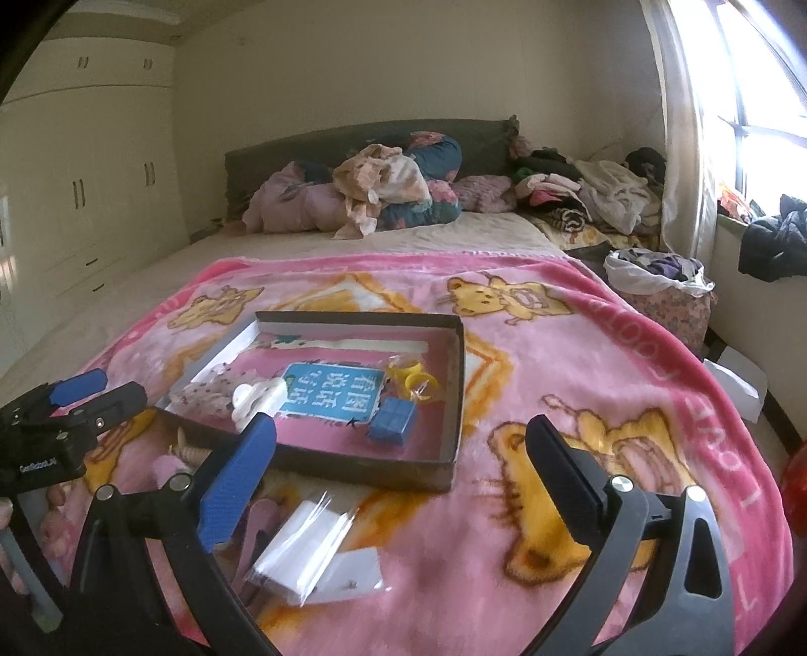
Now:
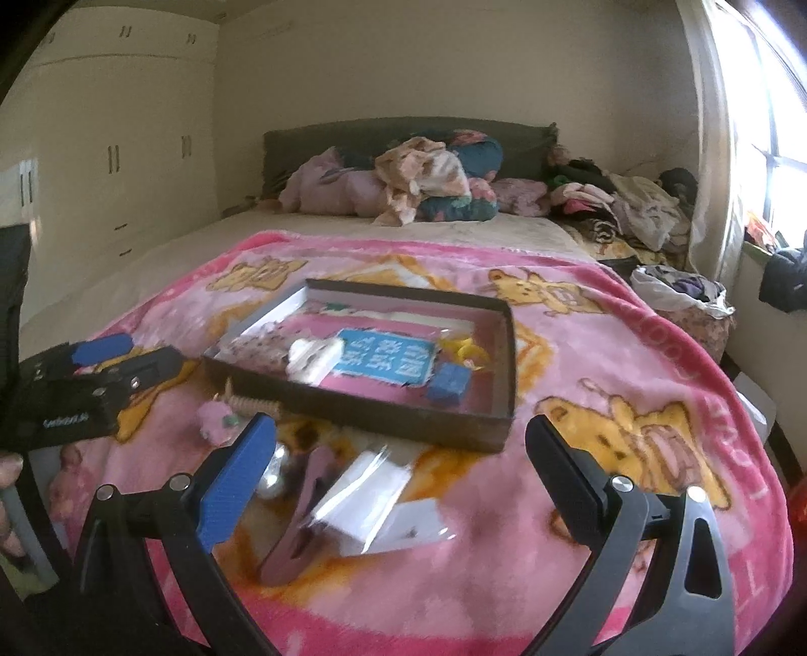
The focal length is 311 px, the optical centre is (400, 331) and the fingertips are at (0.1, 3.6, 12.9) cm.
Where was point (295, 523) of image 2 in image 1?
[239, 576]
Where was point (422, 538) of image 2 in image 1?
[360, 590]
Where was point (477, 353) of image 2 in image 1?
[426, 381]
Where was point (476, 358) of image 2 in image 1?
[425, 386]
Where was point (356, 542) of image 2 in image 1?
[295, 595]
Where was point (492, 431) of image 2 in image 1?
[434, 474]
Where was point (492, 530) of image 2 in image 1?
[438, 577]
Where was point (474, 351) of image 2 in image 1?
[422, 379]
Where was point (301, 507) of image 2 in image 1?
[244, 561]
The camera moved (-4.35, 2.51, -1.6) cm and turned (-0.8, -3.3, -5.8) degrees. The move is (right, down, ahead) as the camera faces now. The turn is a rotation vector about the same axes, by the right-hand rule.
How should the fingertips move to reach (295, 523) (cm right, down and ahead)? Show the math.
In image 1: (239, 576)
Lens distortion: too large to triangulate
Depth ≈ 14.8 cm
Right of the camera ≈ -6.1 cm
Down from the camera ≈ 11.2 cm
Offset = (right, down, depth) - fingertips = (-6.1, 11.2, 14.8) - (0.1, 3.6, 12.9) = (-6.2, 7.6, 1.9) cm
Between the fingers? no
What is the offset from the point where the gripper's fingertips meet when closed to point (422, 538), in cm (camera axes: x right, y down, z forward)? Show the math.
In image 1: (360, 590)
Lens distortion: too large to triangulate
Depth ≈ 15.4 cm
Right of the camera ≈ 1.3 cm
Down from the camera ≈ 12.3 cm
Offset = (right, down, depth) - fingertips = (1.3, 12.3, 15.4) - (0.1, 3.6, 12.9) = (1.2, 8.7, 2.5) cm
Between the fingers? no
